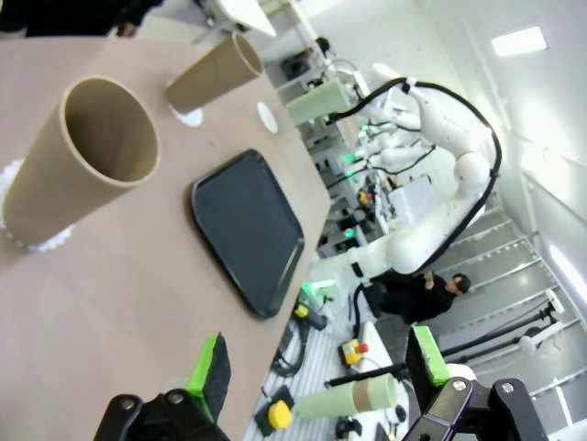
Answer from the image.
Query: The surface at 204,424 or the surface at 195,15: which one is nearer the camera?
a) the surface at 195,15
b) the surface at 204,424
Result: b)
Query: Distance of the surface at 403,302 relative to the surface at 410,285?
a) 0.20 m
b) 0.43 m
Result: a)
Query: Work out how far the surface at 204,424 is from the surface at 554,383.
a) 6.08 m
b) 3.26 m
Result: b)
